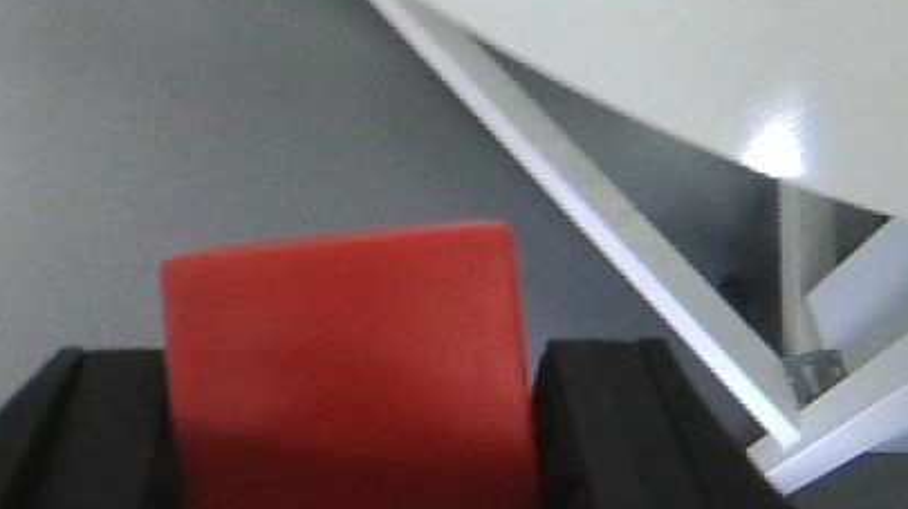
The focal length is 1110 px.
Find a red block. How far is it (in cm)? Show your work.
Location: (350, 411)
Opposite edges: (176, 436), (529, 399)
Size in the image = √((529 - 176)² + (436 - 399)²) = 355 px
Actual size ≈ 3.4 cm
Distance from the camera = focal length × actual size / size in the image = 1110 × 3.4 / 355 = 10.6 cm
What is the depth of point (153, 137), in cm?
124.5
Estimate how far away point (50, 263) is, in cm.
116.5
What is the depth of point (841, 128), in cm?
51.9
